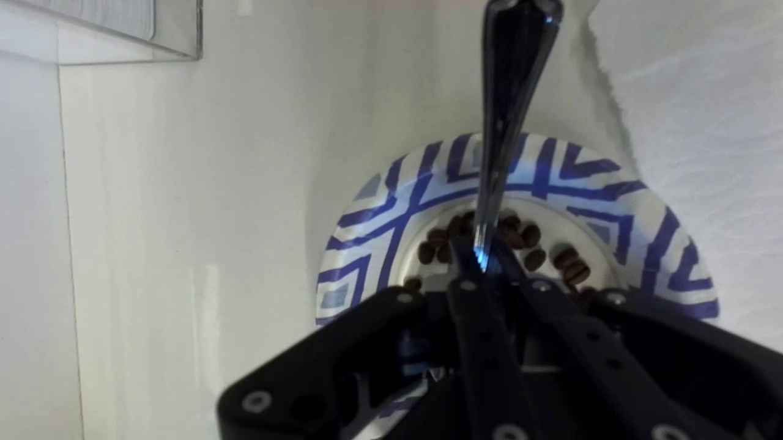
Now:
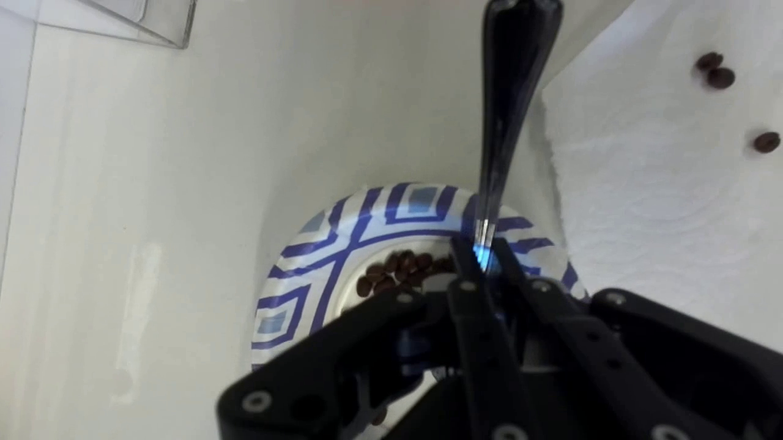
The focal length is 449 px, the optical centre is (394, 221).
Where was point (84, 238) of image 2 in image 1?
[141, 268]
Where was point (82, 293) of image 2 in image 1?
[151, 321]
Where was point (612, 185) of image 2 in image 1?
[688, 109]
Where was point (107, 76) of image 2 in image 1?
[132, 104]
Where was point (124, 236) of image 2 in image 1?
[178, 259]
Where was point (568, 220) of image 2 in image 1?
[642, 159]
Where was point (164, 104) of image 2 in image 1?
[191, 120]
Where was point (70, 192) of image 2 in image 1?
[120, 225]
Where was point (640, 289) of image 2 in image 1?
[741, 221]
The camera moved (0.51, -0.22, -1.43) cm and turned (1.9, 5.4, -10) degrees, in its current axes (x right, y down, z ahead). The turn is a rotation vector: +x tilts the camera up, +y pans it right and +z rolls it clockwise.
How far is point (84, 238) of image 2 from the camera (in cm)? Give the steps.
In image 1: (141, 268)
Lens distortion: small
With the camera's turn undone = (141, 268) rotated by (-1.9, -5.4, 10) degrees = (75, 235)
Disparity in x = 75 - 84 = -9 px, too small to triangulate
Depth ≈ 27.4 cm
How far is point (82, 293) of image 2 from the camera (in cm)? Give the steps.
In image 1: (151, 321)
Lens distortion: small
With the camera's turn undone = (151, 321) rotated by (-1.9, -5.4, 10) degrees = (75, 293)
Disparity in x = 75 - 82 = -7 px, too small to triangulate
Depth ≈ 27.5 cm
